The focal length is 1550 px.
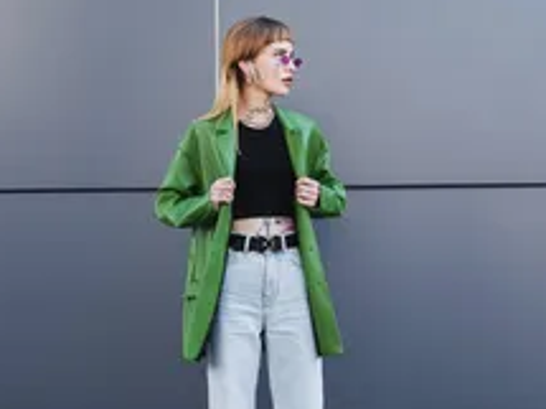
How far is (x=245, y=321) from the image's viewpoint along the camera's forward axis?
6.04 meters

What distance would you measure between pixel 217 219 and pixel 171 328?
241 cm

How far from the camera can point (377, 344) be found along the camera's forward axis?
8.31 metres

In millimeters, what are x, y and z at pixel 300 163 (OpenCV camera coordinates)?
(109, -159, 6061)

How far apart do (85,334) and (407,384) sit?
1.74 m

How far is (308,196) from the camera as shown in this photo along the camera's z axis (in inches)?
234

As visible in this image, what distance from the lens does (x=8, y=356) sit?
837cm

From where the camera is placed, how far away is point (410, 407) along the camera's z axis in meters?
8.30

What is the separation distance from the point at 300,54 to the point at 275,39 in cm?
234

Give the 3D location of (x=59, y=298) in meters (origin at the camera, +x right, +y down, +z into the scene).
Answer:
(-1.14, 0.50, 8.35)

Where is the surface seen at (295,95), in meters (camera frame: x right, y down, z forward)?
(0.12, -0.58, 8.30)

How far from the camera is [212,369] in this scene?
6141 mm

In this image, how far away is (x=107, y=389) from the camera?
8342 mm

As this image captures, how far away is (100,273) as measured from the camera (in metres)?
8.34

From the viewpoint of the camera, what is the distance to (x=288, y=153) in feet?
20.0
